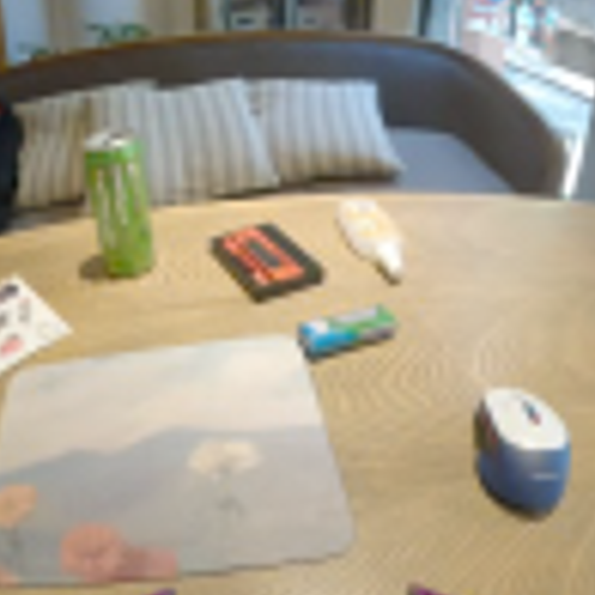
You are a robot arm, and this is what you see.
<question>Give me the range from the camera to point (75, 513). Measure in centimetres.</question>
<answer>Roughly 32.2cm from the viewpoint.</answer>
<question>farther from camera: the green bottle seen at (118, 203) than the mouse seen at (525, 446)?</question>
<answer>yes</answer>
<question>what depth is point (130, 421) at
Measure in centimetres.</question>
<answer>That's 39.1cm.</answer>
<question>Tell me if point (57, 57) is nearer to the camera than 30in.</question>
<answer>no</answer>
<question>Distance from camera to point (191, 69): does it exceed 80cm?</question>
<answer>yes</answer>
